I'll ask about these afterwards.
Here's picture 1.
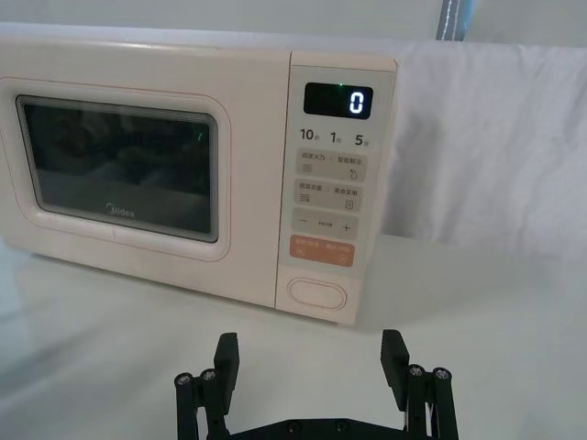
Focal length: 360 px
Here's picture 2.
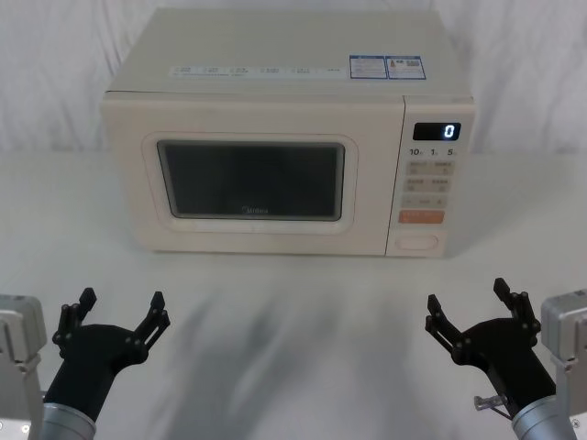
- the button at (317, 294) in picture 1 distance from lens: 13.5in
